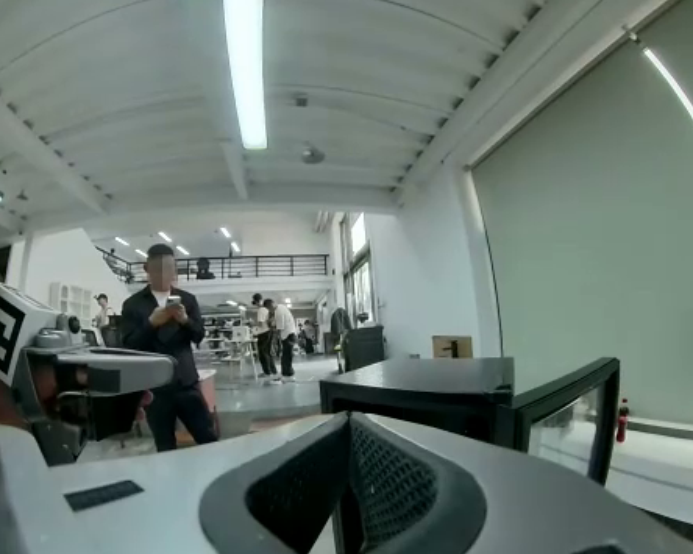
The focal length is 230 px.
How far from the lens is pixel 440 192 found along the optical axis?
221.9cm

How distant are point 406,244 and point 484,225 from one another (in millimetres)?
1110

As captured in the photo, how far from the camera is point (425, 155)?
228.9 centimetres

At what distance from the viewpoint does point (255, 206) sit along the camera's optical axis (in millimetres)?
2656

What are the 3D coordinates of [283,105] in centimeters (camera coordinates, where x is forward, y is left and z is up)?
(165.4, 50.3, 137.7)

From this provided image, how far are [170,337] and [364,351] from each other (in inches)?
86.96

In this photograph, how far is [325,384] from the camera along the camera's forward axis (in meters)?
0.478

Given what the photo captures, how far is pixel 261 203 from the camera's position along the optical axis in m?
2.629

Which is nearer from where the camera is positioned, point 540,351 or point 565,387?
point 565,387

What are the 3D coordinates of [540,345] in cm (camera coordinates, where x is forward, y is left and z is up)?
(136.3, -141.9, -47.2)

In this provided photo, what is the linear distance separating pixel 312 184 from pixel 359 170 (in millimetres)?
598

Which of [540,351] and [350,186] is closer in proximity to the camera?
[540,351]

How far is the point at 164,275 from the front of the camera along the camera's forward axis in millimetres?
1277

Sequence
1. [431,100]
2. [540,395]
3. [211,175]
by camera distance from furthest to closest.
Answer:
[211,175] → [431,100] → [540,395]

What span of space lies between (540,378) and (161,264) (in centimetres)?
271.5

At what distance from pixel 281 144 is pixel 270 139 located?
0.389 feet

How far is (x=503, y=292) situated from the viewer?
1.742 m

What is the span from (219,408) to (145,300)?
5.706 ft

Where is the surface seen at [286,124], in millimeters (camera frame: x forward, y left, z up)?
(1856, 521, 1336)

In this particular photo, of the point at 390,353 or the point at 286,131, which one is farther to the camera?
the point at 390,353

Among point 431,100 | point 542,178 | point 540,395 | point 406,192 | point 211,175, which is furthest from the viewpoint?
point 406,192

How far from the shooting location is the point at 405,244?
2.978 meters

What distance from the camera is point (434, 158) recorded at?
2147 mm
